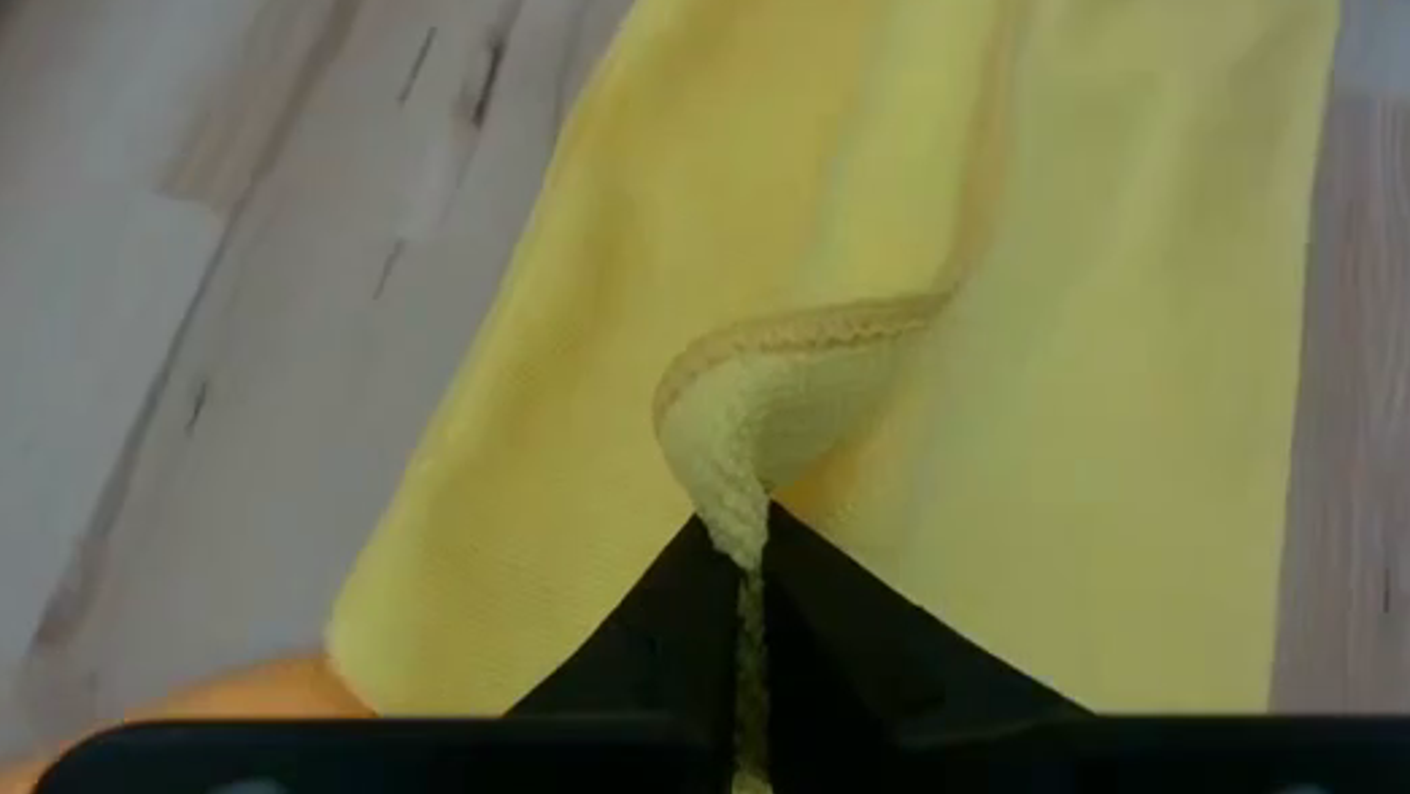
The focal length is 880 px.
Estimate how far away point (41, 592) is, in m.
0.194
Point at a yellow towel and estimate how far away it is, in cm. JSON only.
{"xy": [1041, 49], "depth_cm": 23.3}
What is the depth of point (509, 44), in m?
0.237
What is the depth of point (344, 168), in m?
0.226
